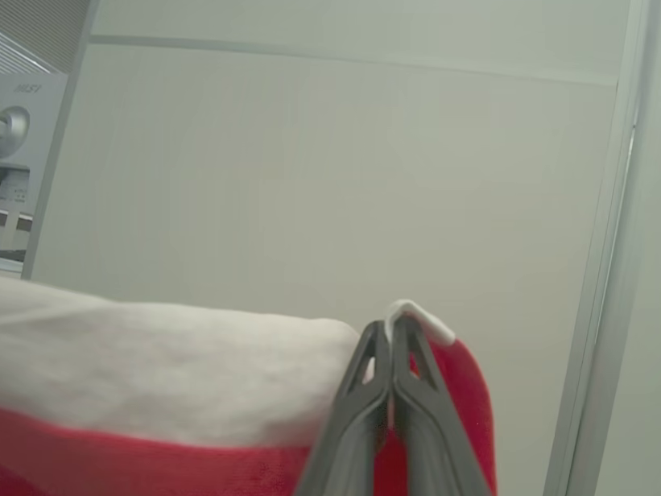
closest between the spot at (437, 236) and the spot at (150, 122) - The spot at (437, 236)
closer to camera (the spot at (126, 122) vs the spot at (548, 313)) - The spot at (548, 313)
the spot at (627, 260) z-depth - 453 mm
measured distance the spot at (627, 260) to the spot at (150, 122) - 746 mm
